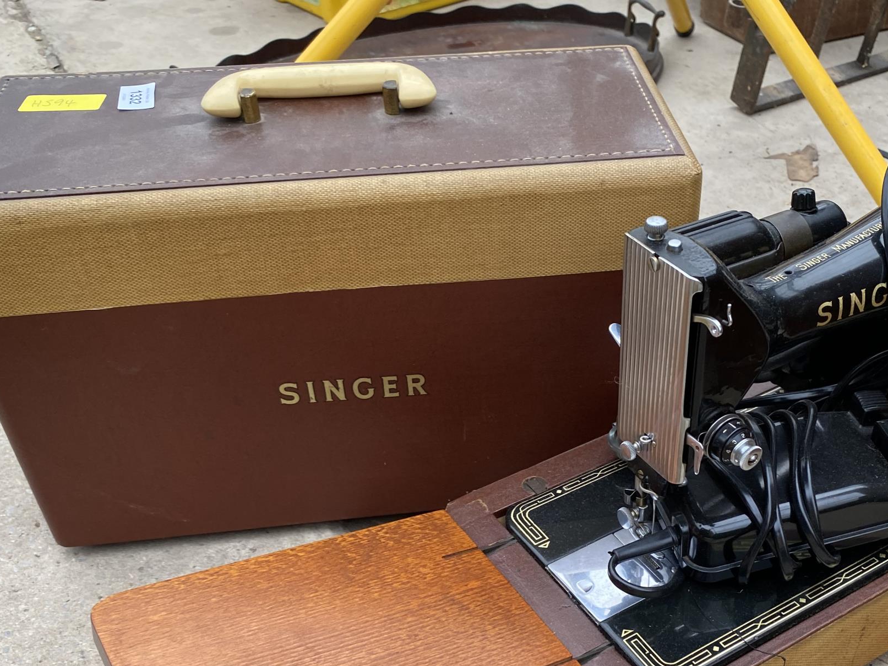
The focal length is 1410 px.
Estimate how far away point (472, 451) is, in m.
0.96
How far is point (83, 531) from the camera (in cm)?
94.1
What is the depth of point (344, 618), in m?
0.76
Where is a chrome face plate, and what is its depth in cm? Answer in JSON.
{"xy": [655, 359], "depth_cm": 71.0}
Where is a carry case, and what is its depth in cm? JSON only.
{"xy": [299, 282], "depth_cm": 84.1}
